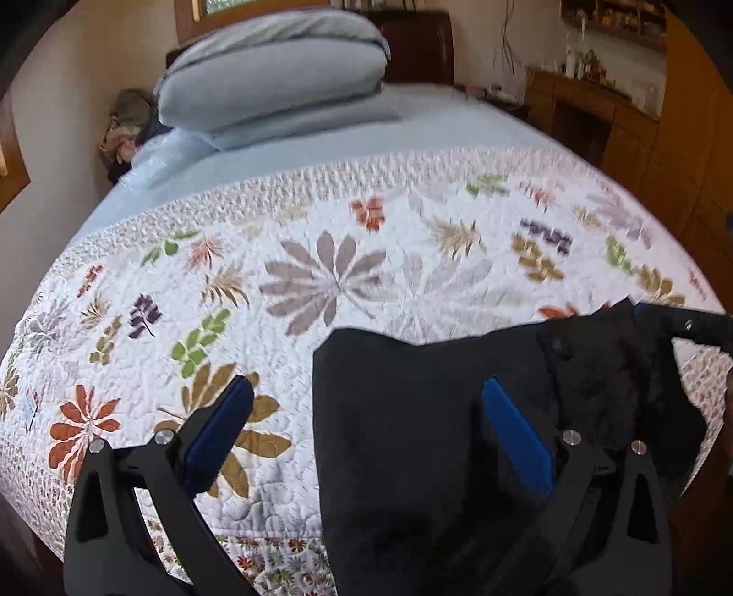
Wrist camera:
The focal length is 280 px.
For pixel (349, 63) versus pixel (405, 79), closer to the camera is pixel (349, 63).
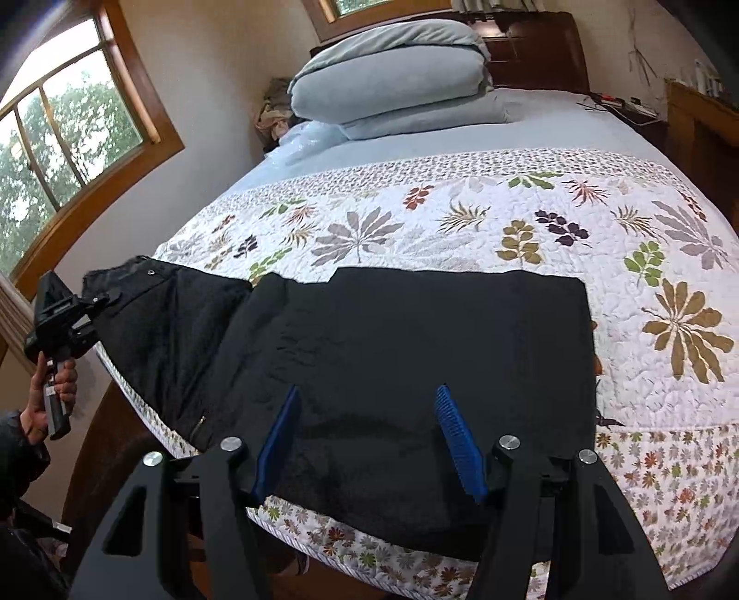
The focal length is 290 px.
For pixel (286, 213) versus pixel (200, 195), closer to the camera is pixel (286, 213).
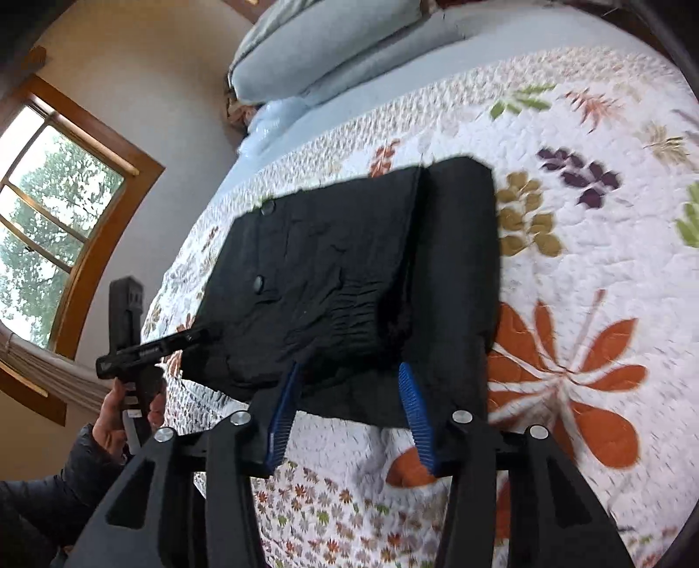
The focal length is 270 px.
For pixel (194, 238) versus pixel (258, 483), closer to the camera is pixel (258, 483).
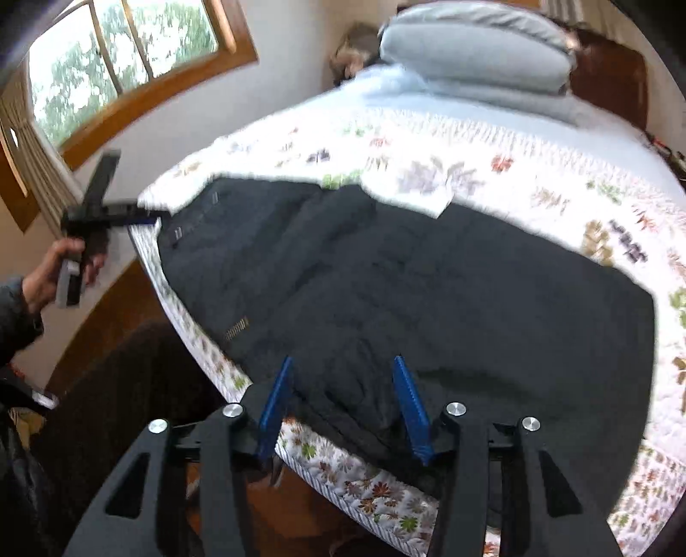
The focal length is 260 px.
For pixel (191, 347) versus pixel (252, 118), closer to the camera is pixel (191, 347).
